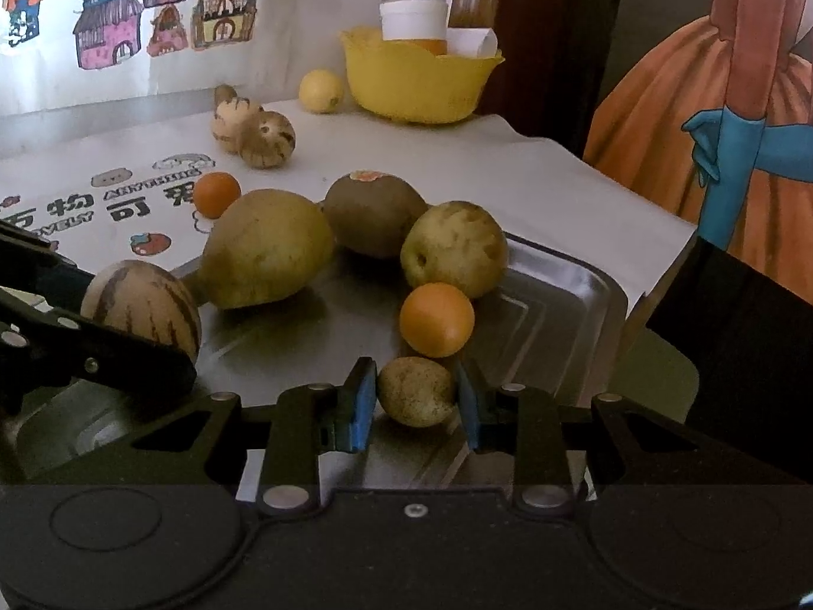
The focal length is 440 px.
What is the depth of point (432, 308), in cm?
18.7
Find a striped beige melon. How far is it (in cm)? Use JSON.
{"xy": [133, 297], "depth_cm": 12.6}
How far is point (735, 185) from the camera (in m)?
0.552
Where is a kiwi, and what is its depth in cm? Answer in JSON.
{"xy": [373, 209], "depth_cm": 23.4}
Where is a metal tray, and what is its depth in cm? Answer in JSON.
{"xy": [547, 329], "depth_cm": 22.6}
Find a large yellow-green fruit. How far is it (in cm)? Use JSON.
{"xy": [264, 249], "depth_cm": 18.4}
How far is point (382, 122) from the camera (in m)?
0.513
